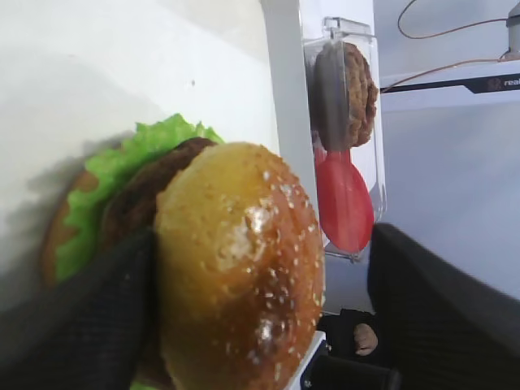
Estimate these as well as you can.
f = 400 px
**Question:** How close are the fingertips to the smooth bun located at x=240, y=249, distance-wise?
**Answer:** ~2.3 cm

